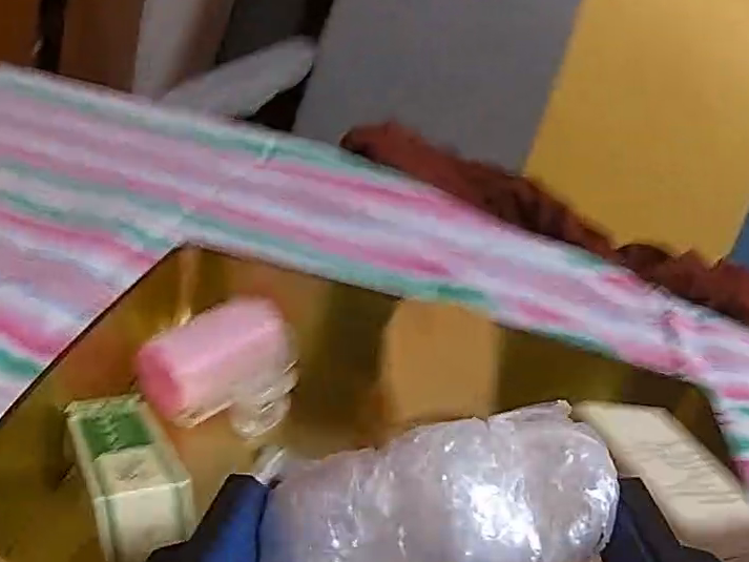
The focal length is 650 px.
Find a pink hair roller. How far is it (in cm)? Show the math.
Location: (230, 357)
Edge pixels: (196, 315), (244, 435)
Size in the image = sqrt((244 - 196)^2 + (435 - 315)^2) = 129 px
Real size: about 5.7 cm
Depth = focal length * real size / size in the image = 650 * 5.7 / 129 = 28.7 cm
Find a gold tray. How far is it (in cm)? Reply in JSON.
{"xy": [15, 503], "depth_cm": 17.9}
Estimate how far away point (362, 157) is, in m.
0.584
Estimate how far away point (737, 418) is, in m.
0.397
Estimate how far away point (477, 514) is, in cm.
9.7
